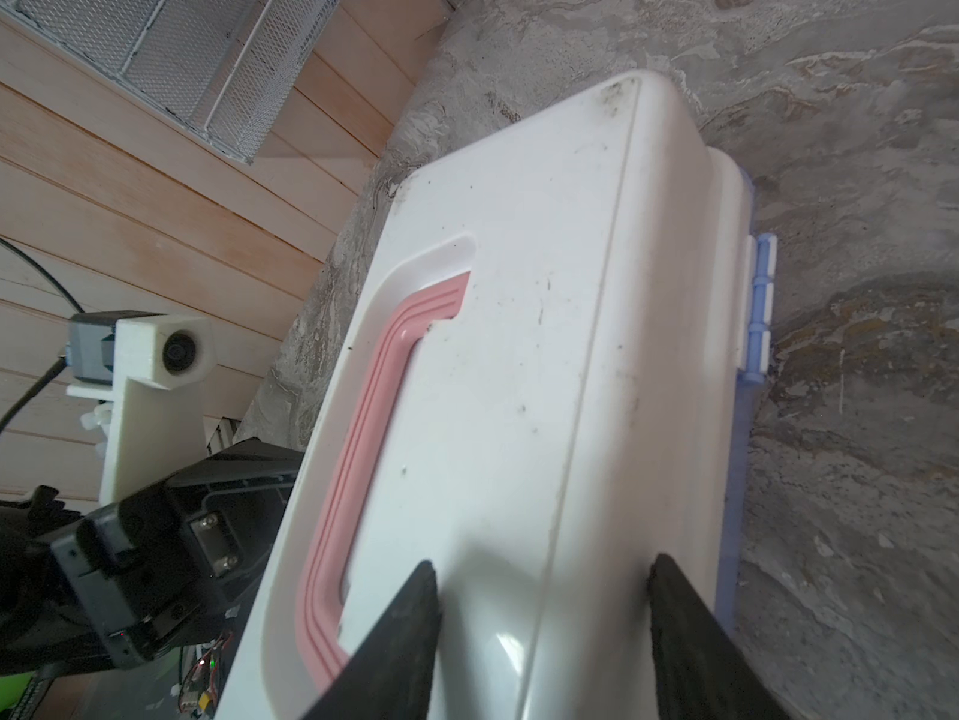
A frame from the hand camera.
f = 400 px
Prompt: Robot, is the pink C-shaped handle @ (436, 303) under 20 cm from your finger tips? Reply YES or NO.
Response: YES

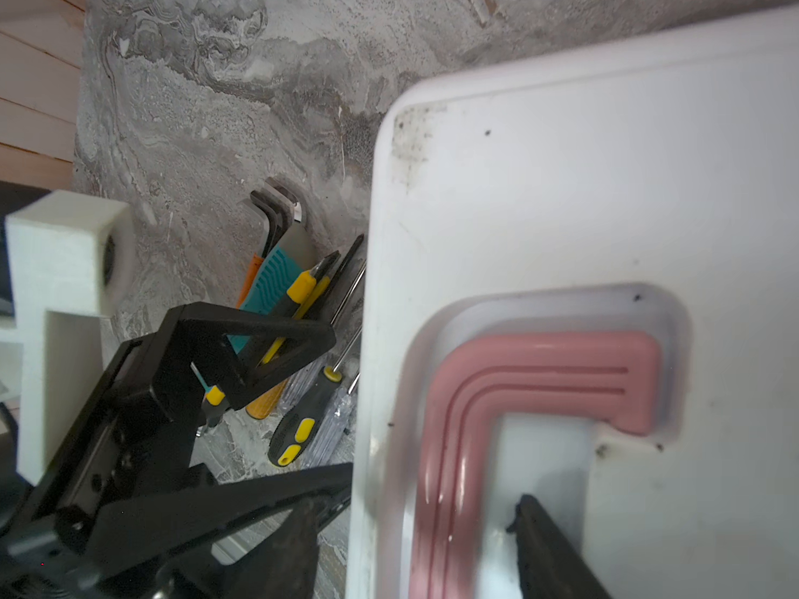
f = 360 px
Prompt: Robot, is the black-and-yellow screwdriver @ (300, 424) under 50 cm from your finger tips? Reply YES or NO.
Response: YES

